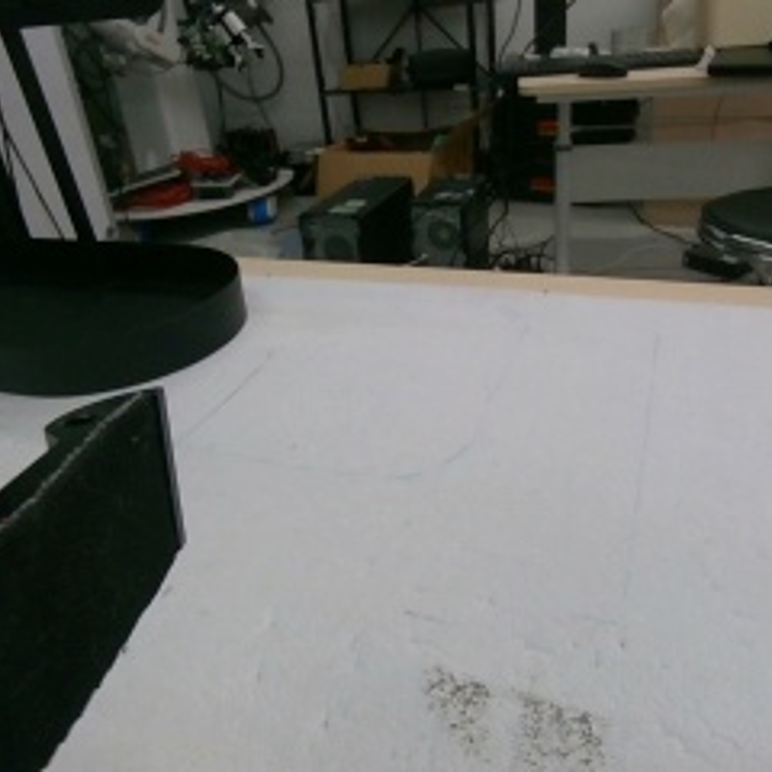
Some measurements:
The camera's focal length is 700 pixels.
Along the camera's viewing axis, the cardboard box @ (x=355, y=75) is 3046 millimeters out.
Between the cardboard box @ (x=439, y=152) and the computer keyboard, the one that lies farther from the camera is the cardboard box.
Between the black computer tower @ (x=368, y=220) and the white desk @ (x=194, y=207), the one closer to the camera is the black computer tower.
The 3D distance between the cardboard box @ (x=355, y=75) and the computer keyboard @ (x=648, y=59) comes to 1912 millimeters.
